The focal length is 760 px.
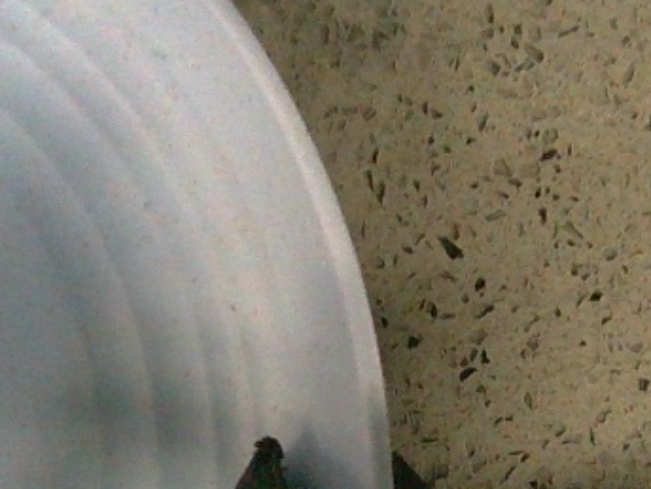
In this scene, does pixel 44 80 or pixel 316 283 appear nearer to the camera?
pixel 316 283

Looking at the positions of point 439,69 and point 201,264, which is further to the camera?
point 439,69

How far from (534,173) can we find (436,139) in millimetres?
16

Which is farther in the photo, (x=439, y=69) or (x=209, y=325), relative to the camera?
(x=439, y=69)

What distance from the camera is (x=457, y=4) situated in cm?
12.8

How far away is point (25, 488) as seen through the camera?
10.2cm

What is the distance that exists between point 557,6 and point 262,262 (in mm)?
70

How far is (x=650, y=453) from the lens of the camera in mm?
114

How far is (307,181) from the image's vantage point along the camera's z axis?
84 mm

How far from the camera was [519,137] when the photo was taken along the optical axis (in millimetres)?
124

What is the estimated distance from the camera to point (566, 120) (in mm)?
125

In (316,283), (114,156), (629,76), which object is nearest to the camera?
(316,283)

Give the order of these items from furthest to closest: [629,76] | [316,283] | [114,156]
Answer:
[629,76] > [114,156] > [316,283]

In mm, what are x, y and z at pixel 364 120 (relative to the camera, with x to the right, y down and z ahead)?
(6, -19, 122)

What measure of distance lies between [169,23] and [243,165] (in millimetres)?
20

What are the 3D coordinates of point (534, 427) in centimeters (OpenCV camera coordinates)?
(3.1, 2.7, 11.3)

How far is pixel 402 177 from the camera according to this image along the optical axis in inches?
4.73

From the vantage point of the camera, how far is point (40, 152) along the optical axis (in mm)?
110

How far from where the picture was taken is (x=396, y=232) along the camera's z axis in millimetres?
118

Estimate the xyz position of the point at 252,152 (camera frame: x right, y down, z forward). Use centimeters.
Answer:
(-0.9, -1.1, 9.1)

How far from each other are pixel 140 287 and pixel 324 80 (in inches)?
1.74

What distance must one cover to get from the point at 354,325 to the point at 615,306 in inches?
2.19

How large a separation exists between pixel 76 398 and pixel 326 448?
0.137ft
